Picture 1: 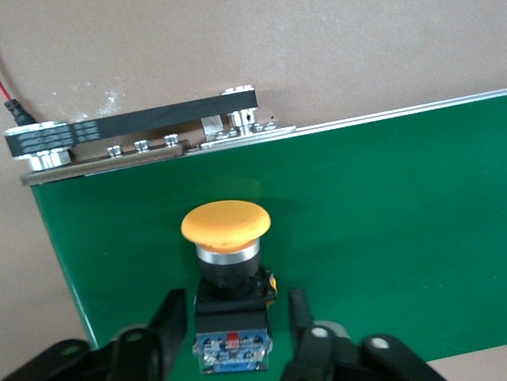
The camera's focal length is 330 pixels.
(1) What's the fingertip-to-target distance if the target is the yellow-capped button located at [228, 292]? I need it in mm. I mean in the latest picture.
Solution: I'd put it at 24 mm.
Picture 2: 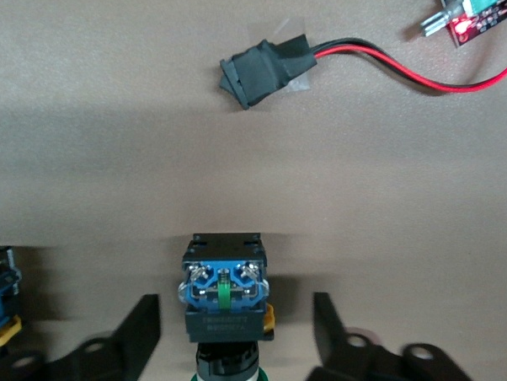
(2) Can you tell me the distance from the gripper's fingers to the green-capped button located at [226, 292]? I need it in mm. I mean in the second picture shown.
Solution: 35 mm, roughly.
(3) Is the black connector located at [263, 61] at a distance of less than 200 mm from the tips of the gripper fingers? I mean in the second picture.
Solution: yes
